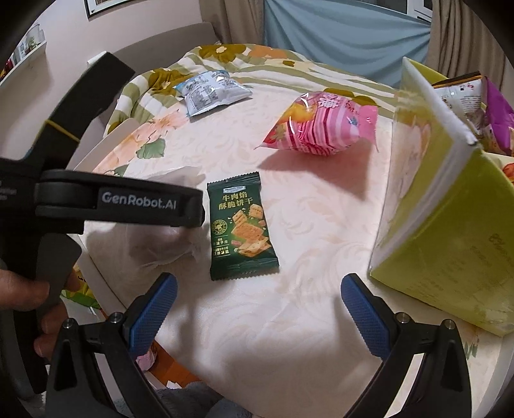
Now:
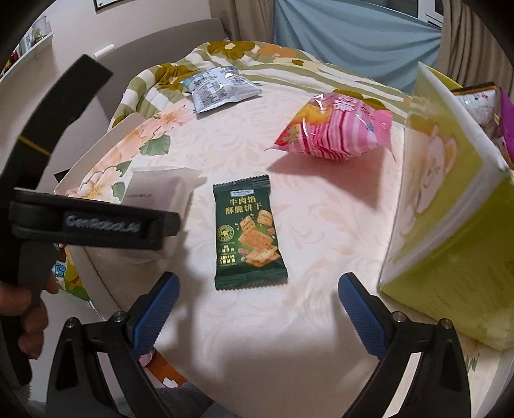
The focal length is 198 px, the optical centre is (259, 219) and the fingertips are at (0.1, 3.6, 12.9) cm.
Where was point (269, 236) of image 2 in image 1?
[260, 228]
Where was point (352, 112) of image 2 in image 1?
[335, 108]
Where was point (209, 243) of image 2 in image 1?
[204, 236]
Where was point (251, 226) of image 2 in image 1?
[243, 219]
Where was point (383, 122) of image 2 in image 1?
[367, 117]
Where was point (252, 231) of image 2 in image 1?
[243, 224]
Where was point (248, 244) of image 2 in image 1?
[240, 236]
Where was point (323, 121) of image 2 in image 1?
[309, 118]
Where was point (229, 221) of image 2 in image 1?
[222, 215]
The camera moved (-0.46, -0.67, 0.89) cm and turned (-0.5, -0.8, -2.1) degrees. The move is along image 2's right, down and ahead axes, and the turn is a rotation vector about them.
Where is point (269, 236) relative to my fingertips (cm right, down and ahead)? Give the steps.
Match in image 1: (260, 228)
Lens distortion: small
Without the rotation = (260, 228) rotated by (0.5, 0.8, 2.1) degrees = (262, 226)
Disparity in y = 226 − 236 = -10 px
Pixels from centre = 226 − 219 = 7 px
Depth = (focal length × move down − pixels from centre × move ahead) / disparity = (198 × (-0.67) − 7 × 0.89) / (-10) = (-132.66 − 6.23) / (-10) = -138.89 / (-10) = 13.9 cm
Right of the camera = (x − centre x) × depth / focal length = (269 − 259) × 13.9 / 198 = 0.7 cm
Down from the camera = (y − centre y) × depth / focal length = (236 − 219) × 13.9 / 198 = 1.2 cm
Offset = (right, down, depth) − fingertips = (0.7, 1.2, 13.9) − (0.1, 3.6, 12.9) = (0.6, -2.4, 1.0) cm
Between the fingers? no
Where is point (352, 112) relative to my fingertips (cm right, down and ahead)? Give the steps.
Match in image 1: (335, 108)
Lens distortion: too large to triangulate
Depth ≈ 13.5 cm
Right of the camera ≈ 7.8 cm
Down from the camera ≈ -9.0 cm
Offset = (right, down, depth) − fingertips = (7.8, -9.0, 13.5) − (0.1, 3.6, 12.9) = (7.7, -12.6, 0.6) cm
Between the fingers? no
